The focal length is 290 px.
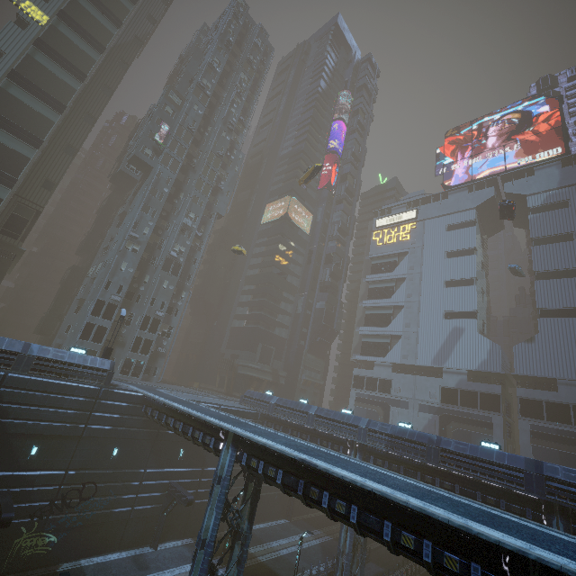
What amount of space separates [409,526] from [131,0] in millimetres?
69498

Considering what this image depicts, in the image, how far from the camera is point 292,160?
7250 cm

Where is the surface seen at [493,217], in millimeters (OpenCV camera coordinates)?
(41126, -14128, 57594)

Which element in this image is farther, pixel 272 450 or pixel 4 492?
pixel 4 492

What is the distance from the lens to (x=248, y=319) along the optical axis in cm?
5872

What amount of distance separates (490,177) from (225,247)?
5520 centimetres

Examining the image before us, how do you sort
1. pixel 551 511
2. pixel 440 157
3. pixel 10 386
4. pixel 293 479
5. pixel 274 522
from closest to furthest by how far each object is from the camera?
pixel 293 479
pixel 551 511
pixel 10 386
pixel 274 522
pixel 440 157

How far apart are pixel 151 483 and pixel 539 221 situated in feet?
208

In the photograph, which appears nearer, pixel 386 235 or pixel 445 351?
pixel 445 351

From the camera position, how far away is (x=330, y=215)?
238 ft

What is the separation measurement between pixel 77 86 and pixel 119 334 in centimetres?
3370

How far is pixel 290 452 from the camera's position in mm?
13828

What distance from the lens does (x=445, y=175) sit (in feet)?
201

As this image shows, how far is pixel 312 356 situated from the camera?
6203 cm

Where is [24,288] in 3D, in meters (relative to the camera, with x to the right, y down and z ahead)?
(-62.78, 0.11, 68.69)

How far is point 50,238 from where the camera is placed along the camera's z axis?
73312 millimetres

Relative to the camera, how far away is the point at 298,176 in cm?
6906

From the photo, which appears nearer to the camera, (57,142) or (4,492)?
(4,492)

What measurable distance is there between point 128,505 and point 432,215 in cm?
6523

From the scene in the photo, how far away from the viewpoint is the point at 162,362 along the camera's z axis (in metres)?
42.5

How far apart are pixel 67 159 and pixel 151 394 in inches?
1391

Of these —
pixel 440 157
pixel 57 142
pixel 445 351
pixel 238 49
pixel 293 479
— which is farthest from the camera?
pixel 440 157

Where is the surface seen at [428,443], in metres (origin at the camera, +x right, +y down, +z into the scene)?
(11.19, 12.33, 22.88)
